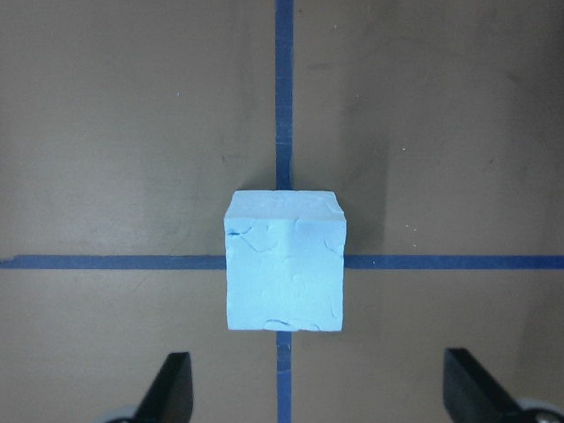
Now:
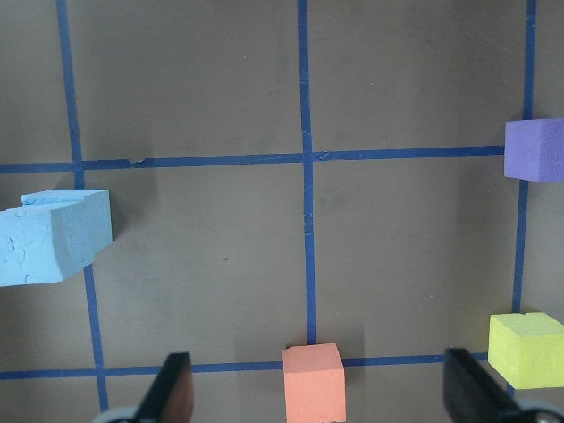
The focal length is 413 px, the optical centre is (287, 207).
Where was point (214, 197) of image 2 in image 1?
[135, 315]
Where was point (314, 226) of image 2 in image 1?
[294, 361]
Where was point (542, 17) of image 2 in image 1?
out of view
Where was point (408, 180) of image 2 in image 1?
[449, 301]
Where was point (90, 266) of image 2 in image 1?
out of view
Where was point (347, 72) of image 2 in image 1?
[361, 127]
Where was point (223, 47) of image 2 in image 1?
[140, 76]
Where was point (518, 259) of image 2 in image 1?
out of view
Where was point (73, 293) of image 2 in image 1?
out of view
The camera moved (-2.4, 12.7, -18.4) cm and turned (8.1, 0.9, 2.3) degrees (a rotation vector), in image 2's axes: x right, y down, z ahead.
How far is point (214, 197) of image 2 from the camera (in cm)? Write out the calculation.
Match in image 1: (135, 315)
Lens distortion: small
Corrected for the turn = (135, 315) rotated by (-8.1, -0.9, -2.3) degrees = (126, 388)
Parallax in y = 388 - 197 = 191 px
Pixels from centre = 388 - 207 = 181 px
Depth = (focal length * move down - pixels from centre * move ahead) / parallax = (413 * 12.7 - 181 * (-18.4)) / 191 = (5245.1 - (-3330.4)) / 191 = 8575.5 / 191 = 44.9 cm
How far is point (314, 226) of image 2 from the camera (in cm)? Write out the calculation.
Match in image 1: (294, 361)
Lens distortion: small
Corrected for the turn = (294, 361) rotated by (-8.1, -0.9, -2.3) degrees = (296, 431)
Parallax in y = 431 - 226 = 205 px
Pixels from centre = 431 - 207 = 224 px
Depth = (focal length * move down - pixels from centre * move ahead) / parallax = (413 * 12.7 - 224 * (-18.4)) / 205 = (5245.1 - (-4121.6)) / 205 = 9366.7 / 205 = 45.7 cm
